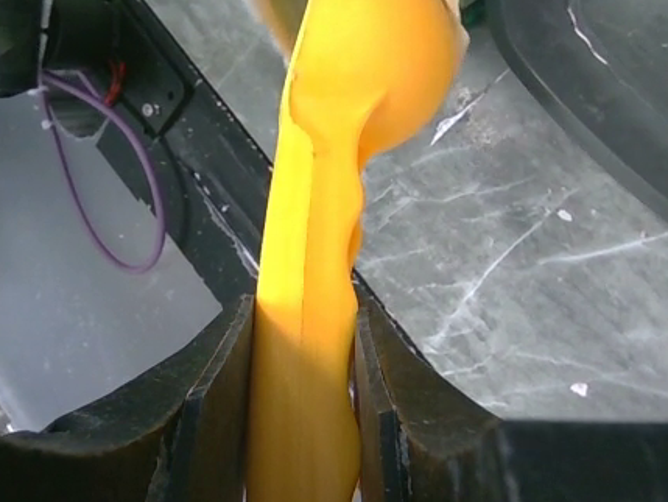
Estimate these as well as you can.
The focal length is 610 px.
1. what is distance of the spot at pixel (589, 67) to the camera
roughly 12.6in
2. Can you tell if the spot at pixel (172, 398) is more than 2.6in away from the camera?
yes
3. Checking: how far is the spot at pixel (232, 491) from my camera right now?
roughly 4.1in
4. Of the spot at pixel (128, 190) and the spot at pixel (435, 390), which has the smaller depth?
the spot at pixel (435, 390)
